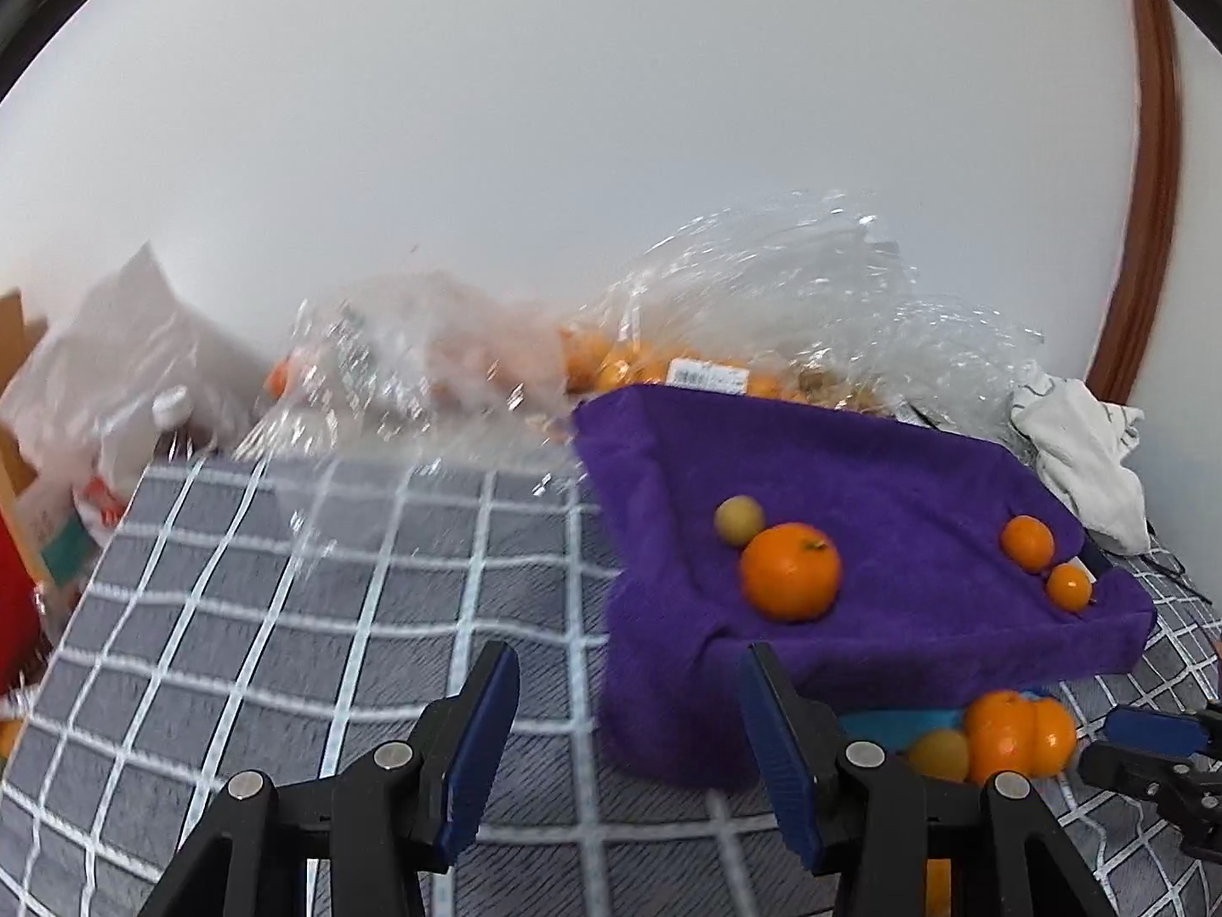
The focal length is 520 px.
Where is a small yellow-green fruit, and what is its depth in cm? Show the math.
Pixel: (738, 519)
Edges: (719, 537), (757, 502)
Size in pixels = √((757 - 719)² + (537 - 502)²) = 52 px
Actual size ≈ 2.5 cm
Distance from the camera = focal length · actual size / size in pixels = 520 · 2.5 / 52 = 25.0 cm
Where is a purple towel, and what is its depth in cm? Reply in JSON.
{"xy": [936, 619], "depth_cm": 22.7}
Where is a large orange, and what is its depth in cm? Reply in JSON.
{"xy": [998, 723], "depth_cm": 14.7}
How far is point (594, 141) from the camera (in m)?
0.344
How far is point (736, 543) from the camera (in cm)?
24.2
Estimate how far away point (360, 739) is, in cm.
14.4
